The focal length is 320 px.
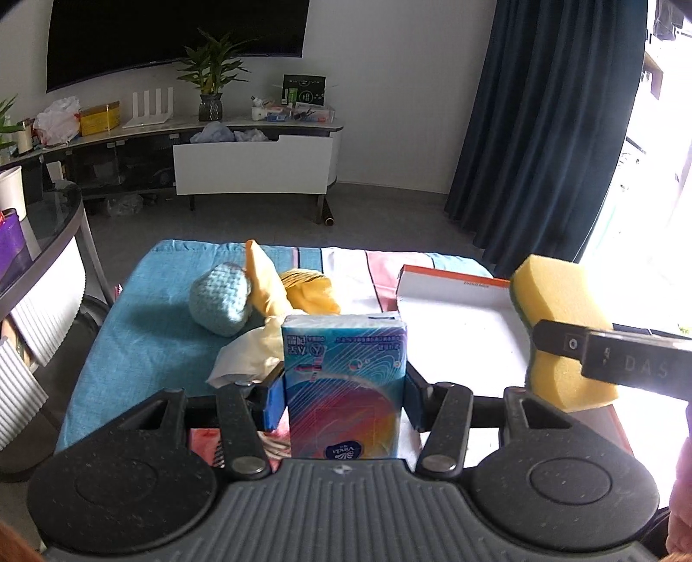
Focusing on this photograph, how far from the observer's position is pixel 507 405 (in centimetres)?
8.2

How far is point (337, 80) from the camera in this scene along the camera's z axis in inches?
49.54

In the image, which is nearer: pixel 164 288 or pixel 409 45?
pixel 164 288

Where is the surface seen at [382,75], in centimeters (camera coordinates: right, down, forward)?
(17.9, -104.5, 126.5)

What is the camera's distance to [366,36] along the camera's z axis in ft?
3.71

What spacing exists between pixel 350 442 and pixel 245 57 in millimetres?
1556

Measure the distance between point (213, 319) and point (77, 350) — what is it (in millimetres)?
740

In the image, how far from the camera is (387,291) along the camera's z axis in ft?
1.43

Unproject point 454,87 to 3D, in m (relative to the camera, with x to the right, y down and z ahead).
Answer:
(0.557, -1.055, 1.319)

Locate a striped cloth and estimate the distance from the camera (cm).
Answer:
[142, 316], 33.7 cm

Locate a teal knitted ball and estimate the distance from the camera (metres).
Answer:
[221,298], 0.301 metres

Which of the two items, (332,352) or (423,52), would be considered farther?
(423,52)

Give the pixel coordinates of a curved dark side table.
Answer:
[48, 242]

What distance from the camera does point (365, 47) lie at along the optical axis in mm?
1164

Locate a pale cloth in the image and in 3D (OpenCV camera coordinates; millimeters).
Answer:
[248, 352], at (-83, 49, 267)

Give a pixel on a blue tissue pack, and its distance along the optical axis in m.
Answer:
[344, 380], 0.124 m

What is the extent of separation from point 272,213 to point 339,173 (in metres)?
0.44

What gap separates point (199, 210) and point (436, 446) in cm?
152.2

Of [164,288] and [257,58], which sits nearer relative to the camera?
[164,288]

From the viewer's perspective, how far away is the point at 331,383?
4.88 inches

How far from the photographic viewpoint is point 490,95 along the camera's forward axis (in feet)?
3.88

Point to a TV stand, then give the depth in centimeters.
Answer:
[251,160], 105.9 centimeters

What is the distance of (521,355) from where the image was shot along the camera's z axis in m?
0.36
